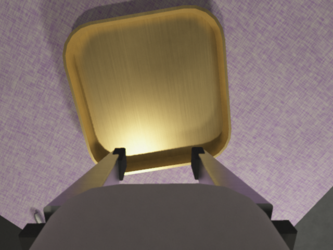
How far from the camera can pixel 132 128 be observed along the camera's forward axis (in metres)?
0.321

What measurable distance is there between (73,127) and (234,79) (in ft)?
0.776

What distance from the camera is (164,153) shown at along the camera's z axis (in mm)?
334

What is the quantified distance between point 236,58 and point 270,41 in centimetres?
4.8

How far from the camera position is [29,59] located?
11.39 inches

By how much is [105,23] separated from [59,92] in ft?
0.378

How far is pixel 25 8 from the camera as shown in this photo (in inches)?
10.69

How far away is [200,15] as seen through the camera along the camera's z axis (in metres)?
0.276

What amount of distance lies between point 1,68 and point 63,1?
0.393 ft

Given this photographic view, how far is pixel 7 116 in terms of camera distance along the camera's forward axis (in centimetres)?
31.1

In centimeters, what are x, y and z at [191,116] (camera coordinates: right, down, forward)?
(3.6, -1.1, 31.9)

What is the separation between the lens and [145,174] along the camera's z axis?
1.140 ft

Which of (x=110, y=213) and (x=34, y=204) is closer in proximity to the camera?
(x=110, y=213)

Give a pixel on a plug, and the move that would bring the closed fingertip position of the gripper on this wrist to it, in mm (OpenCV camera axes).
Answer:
[38,217], offset (-199, 128, 213)

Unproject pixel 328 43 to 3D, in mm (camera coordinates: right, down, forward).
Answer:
(213, -108, 299)

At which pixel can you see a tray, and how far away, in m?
(151, 86), 0.303 m

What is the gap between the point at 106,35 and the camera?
0.282m
